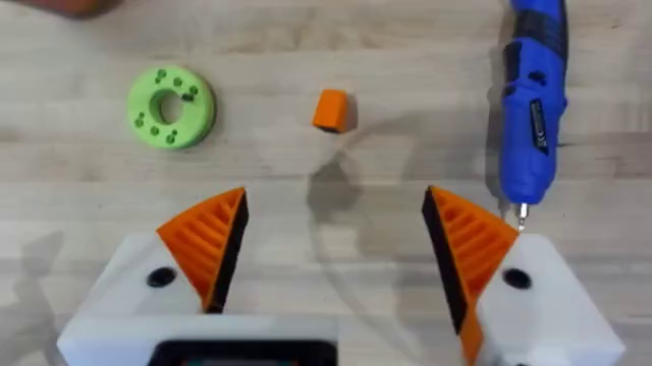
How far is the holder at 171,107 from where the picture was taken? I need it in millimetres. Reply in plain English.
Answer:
Estimated at 403 mm.
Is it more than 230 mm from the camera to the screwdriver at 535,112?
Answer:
yep
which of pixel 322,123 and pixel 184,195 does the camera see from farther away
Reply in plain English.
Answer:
I think pixel 184,195.
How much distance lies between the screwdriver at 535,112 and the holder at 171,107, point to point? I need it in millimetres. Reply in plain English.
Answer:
Estimated: 361 mm.
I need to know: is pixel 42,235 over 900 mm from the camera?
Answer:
nope
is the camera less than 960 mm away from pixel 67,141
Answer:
yep
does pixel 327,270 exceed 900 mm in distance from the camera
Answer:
nope
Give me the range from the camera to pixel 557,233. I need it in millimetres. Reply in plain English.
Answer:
Pixel 557,233 sits about 376 mm away.
